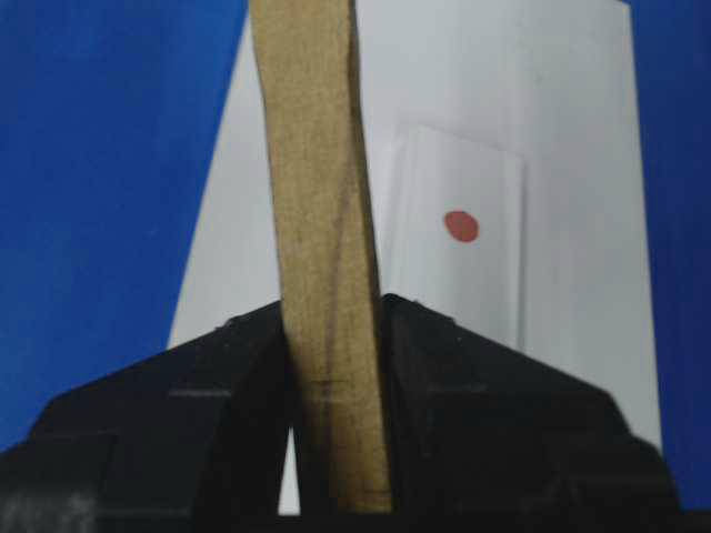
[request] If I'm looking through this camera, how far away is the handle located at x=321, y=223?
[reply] 12.7 centimeters
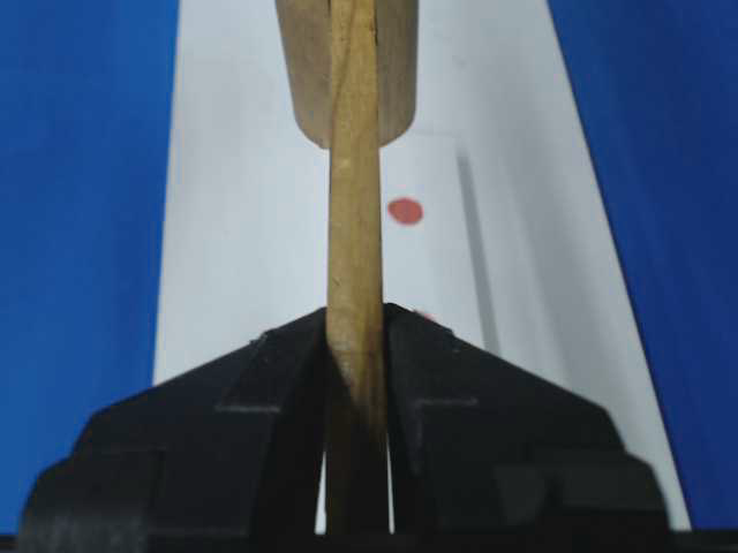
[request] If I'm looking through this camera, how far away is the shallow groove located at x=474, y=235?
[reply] 36.8 centimeters
